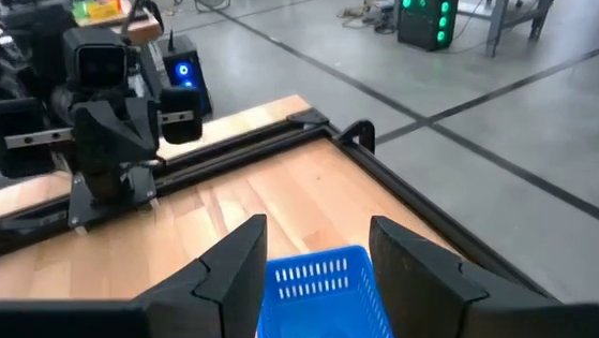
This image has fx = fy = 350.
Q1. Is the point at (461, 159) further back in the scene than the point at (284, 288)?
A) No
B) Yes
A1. B

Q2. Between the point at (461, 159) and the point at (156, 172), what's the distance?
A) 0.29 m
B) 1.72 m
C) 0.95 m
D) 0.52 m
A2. B

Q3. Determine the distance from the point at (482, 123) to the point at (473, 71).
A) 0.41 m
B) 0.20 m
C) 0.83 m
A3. C

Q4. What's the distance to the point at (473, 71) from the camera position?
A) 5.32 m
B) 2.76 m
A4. B

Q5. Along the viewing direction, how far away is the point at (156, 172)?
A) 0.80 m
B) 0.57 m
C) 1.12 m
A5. B

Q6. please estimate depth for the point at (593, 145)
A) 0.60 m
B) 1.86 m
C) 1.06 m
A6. B

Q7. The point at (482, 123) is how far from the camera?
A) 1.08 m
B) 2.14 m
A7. B

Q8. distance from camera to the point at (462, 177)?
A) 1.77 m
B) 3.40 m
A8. A

